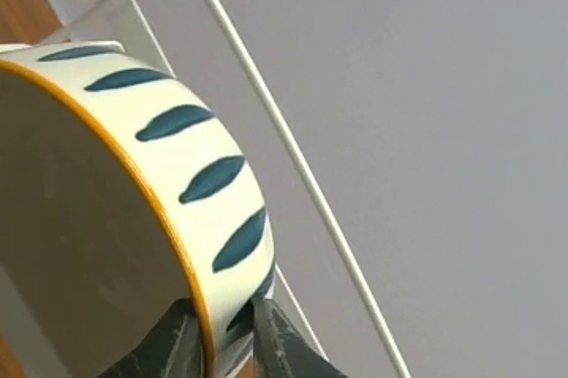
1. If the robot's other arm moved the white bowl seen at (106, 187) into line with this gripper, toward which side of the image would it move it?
Right.
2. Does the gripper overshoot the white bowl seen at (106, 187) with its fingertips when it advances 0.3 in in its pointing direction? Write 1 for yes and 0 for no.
0
